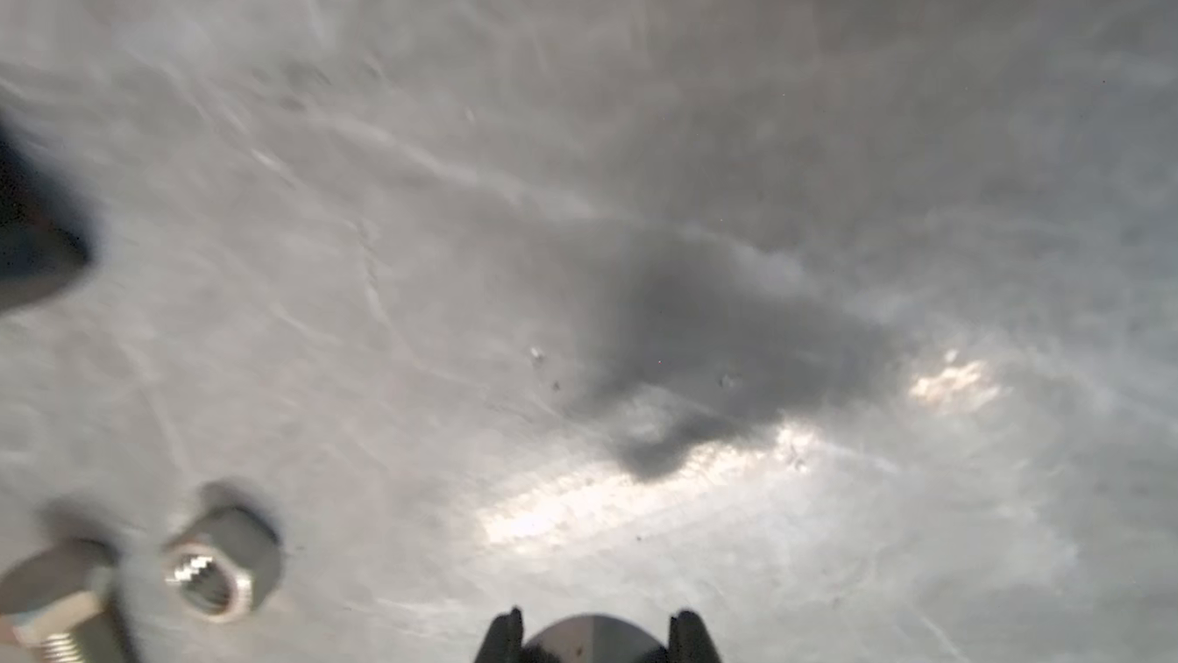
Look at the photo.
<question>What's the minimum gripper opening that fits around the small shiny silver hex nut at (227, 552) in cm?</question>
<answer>2.7 centimeters</answer>
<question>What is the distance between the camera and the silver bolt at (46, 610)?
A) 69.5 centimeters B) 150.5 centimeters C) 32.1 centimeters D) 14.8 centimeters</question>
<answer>D</answer>
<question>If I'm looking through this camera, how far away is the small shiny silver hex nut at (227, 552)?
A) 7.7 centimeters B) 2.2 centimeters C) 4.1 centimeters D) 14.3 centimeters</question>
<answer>D</answer>
